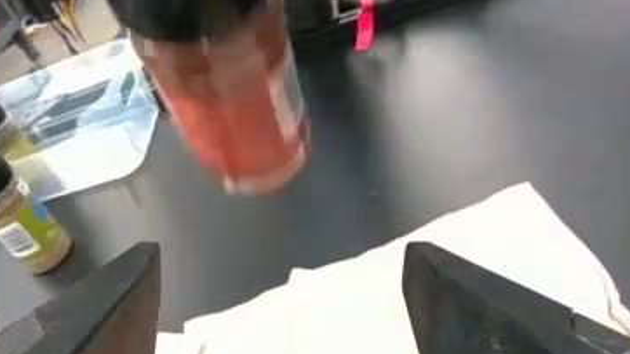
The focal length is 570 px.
How far off is the spot at pixel <301, 229> from whoever took this picture? A rough figure will do.
=> 40 cm
In this picture, how far from the camera is the spot at pixel <401, 351>? A rough figure will do.
=> 29 cm
The spot at pixel <335, 119> vs the spot at pixel <265, 102>: is the first one nearer the camera?
=> no
